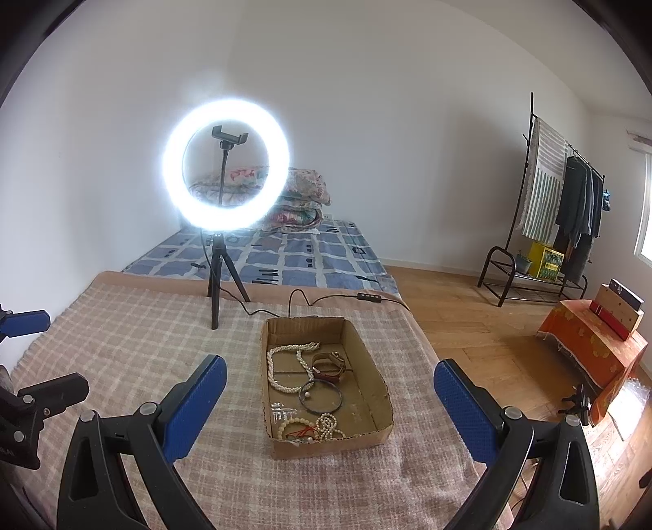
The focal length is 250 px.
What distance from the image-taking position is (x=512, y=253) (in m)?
1.70

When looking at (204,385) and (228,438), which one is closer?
(204,385)

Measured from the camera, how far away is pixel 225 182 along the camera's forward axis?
42.57 inches

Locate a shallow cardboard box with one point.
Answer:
(377,367)

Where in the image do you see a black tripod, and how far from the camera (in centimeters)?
(216, 261), 51.0 centimeters

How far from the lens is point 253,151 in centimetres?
145.9

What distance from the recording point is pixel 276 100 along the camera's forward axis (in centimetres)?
134.7

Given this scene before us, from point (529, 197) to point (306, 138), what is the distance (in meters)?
1.65

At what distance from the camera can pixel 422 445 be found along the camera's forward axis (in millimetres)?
310

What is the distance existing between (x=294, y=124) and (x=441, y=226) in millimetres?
1339

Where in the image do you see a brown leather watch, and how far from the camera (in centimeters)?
(328, 365), 44.9 centimeters

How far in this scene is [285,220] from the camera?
1.23 m

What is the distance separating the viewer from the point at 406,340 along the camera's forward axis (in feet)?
1.79

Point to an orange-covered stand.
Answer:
[591,347]

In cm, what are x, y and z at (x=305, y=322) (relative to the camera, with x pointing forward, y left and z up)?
(48.7, 4.5, -7.6)

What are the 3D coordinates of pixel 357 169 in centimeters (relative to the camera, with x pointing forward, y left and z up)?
(159.9, -20.5, 78.8)

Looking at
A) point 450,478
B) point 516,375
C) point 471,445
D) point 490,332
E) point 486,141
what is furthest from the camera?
point 486,141

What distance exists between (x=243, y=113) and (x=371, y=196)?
1.44m

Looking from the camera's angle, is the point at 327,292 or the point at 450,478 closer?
the point at 450,478

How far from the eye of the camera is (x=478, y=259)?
6.380 ft

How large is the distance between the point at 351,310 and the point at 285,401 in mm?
327

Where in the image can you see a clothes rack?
(562, 212)

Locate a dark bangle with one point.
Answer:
(320, 398)
